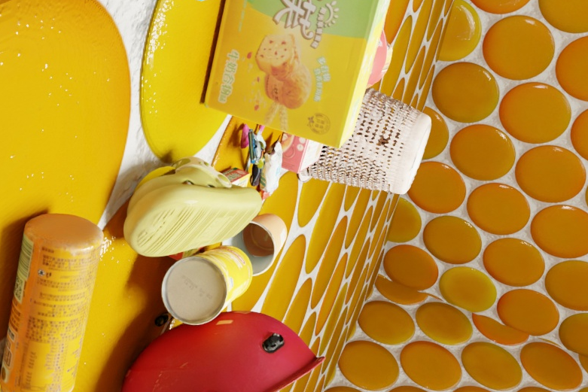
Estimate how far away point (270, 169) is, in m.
1.016
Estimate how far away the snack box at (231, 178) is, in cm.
83.7
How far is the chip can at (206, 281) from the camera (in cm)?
80.3
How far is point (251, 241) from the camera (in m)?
0.973
